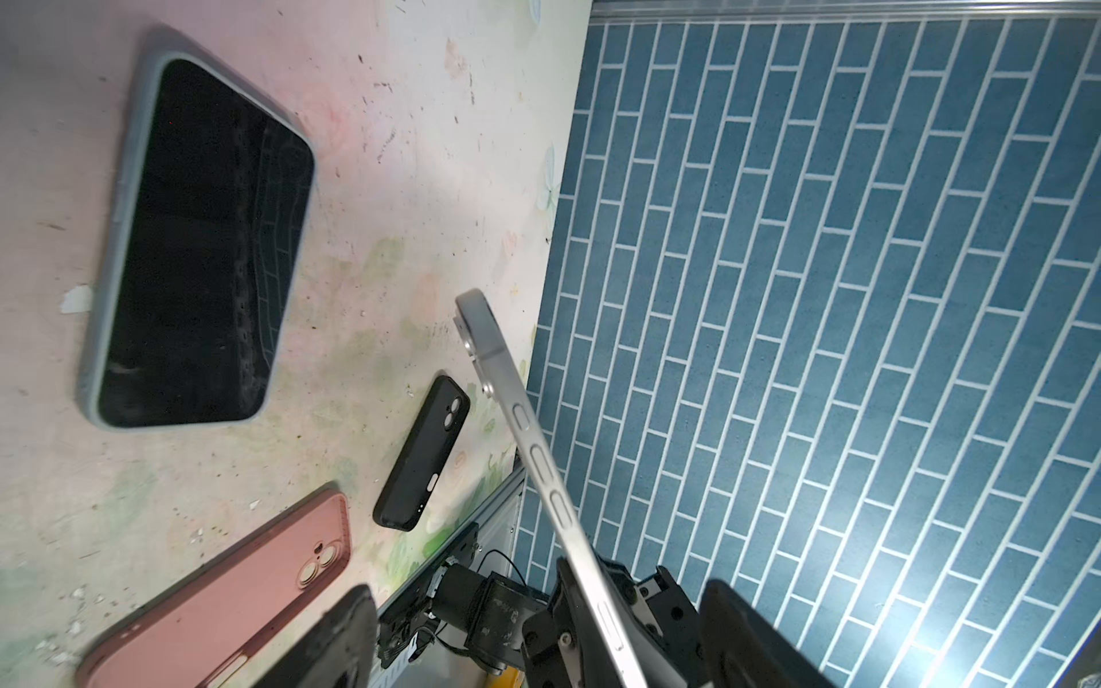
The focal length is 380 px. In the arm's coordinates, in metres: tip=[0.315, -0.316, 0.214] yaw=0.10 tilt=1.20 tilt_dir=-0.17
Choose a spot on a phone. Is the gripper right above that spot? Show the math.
Phone: at (410, 483)
Spot straight below the gripper: (44, 385)
Offset right in the image: about 0.137 m
Offset up in the image: about -0.240 m
Image right, in the arm's axes = (cos(yaw), sin(yaw)) = (cos(0.10), sin(0.10)) = (0.995, 0.100)
Image up, in the arm's axes = (-sin(yaw), cos(yaw)) = (-0.100, 0.995)
Move = offset right * image right + offset up * image up = 0.137 * (0.995, 0.100) + (-0.240) * (-0.100, 0.995) = (0.160, -0.225) m
Goal = tip + move = (0.315, -0.316) + (0.160, -0.225) = (0.475, -0.541) m
Distance to move = sqrt(0.160^2 + (-0.225)^2) = 0.276 m
Lined up (within 0.02 m)? 0.276 >= 0.02, so no
